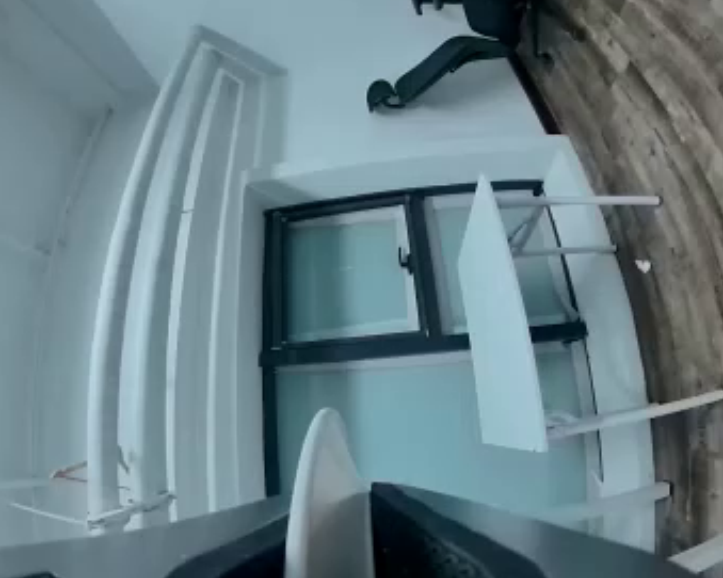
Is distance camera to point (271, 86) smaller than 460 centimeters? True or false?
True.
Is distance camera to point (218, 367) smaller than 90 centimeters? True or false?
False.
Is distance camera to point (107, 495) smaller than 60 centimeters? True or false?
False.
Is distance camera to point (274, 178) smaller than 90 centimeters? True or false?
False.
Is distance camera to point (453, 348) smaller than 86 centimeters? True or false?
False.
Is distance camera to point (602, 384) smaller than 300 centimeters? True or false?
True.
